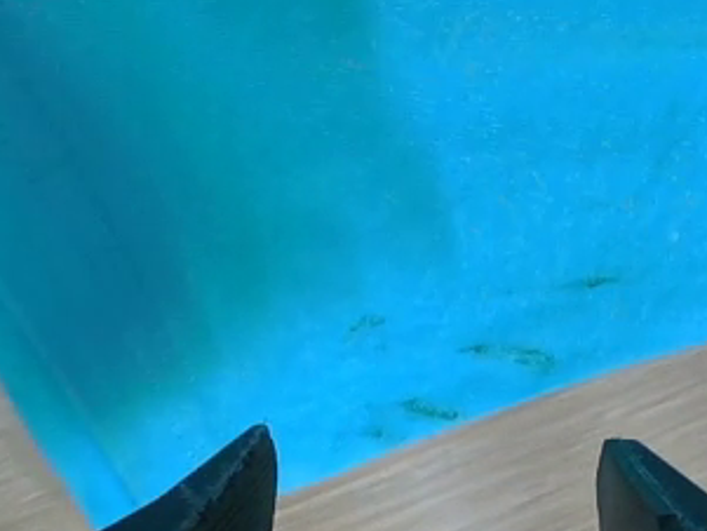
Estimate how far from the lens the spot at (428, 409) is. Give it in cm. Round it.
The spot at (428, 409) sits about 21 cm away.
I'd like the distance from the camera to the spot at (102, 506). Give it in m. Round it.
0.19 m or so.
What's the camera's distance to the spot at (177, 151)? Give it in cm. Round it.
Maybe 16 cm.
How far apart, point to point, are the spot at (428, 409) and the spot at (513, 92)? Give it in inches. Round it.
It's about 3 in.
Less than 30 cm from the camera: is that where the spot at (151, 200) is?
Yes
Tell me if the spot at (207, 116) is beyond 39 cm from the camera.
No
